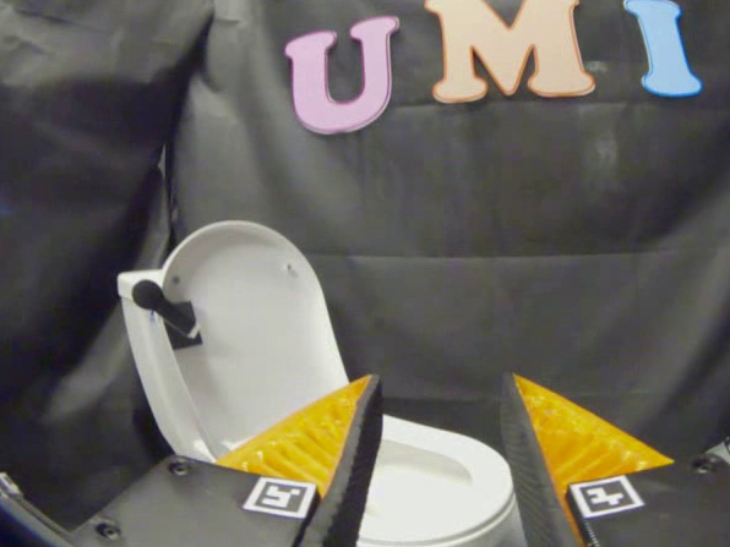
> Compared with the point at (267, 268), is the dark handle at (162, 305) closer to the camera? Write 1 for yes and 0 for no.
1
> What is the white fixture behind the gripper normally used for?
It is a toilet, used for disposing of human waste by flushing it away.
> What's the depth to the point at (609, 387)? Answer in inches. Tell me briefly.
The point at (609, 387) sits about 29.1 inches away.
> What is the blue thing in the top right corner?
A letter I
> What's the camera depth reading for the point at (332, 160)? Answer in inches. Tell me briefly.
I'd estimate 33.9 inches.
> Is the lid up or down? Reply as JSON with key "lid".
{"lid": "up"}
> distance camera the toilet at (424, 510)
Answer in inches. Tell me briefly.
I'd say 21.9 inches.
